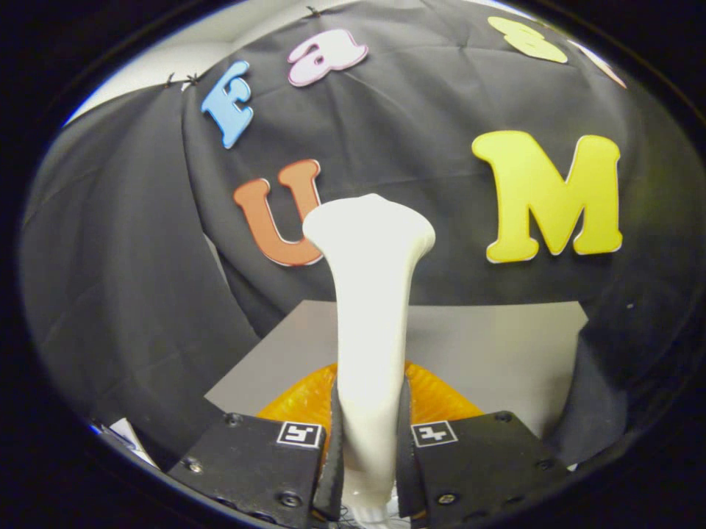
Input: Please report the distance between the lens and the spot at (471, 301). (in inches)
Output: 19.2 in
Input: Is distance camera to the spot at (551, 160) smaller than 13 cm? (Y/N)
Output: N
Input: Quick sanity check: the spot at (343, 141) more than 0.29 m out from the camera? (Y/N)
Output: Y
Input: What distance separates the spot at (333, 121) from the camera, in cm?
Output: 42.3 cm
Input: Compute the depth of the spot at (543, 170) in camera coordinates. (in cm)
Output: 29.5 cm
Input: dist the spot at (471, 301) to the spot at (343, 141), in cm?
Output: 49.8 cm
